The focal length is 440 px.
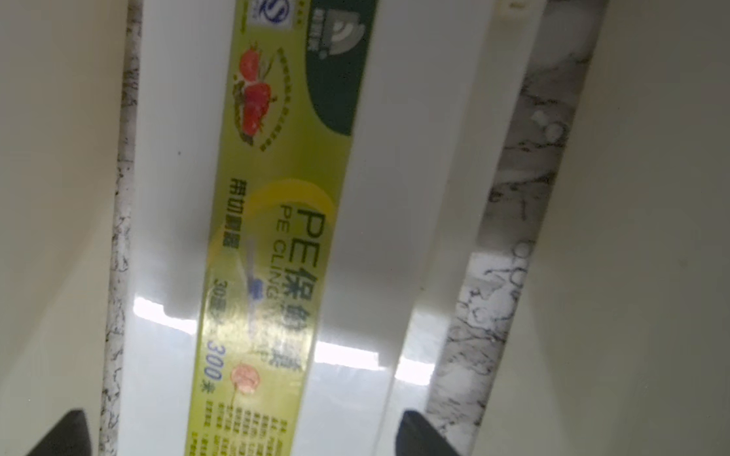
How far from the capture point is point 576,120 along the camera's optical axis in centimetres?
13.7

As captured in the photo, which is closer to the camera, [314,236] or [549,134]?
[314,236]

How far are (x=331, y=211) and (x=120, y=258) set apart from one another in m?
0.085

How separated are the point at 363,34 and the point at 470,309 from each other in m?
0.093

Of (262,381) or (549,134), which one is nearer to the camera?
(262,381)

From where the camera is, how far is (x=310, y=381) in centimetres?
11.5

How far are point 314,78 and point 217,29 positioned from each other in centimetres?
2.3

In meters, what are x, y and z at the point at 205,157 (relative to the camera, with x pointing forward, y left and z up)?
(0.096, 0.037, 0.015)

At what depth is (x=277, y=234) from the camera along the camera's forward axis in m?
0.103

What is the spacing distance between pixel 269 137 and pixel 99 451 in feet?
0.474

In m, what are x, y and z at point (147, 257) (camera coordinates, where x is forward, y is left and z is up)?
(0.101, 0.054, -0.007)

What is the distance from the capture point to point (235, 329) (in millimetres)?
109

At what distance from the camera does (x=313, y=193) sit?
0.100 meters

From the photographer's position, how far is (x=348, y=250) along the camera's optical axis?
105mm

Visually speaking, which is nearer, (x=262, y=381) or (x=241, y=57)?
(x=241, y=57)

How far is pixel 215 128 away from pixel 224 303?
4.1 centimetres

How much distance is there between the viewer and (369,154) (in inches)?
3.90

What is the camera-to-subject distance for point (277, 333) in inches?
4.35

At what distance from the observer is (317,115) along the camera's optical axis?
0.312ft

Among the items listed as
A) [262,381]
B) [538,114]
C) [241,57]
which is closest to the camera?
[241,57]

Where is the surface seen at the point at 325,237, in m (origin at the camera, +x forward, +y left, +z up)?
(0.104, 0.010, -0.002)

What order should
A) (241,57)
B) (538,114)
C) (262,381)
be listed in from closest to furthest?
(241,57)
(262,381)
(538,114)

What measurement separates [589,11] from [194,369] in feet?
0.446
